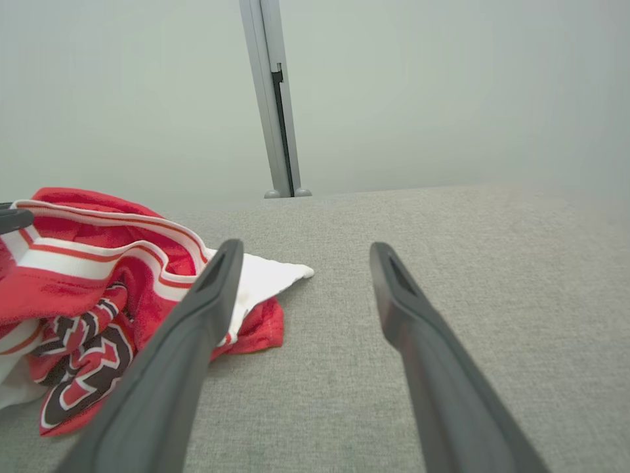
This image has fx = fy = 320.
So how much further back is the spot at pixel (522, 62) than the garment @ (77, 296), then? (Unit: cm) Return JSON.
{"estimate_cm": 37.6}
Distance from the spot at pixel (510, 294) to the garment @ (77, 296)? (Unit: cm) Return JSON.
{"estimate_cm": 29.3}
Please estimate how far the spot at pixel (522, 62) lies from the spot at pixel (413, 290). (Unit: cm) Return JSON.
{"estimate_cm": 66.4}
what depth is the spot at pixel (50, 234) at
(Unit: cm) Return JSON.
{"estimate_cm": 19.1}
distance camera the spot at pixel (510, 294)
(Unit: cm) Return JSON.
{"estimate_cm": 24.4}
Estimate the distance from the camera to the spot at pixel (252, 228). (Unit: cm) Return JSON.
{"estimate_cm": 35.7}
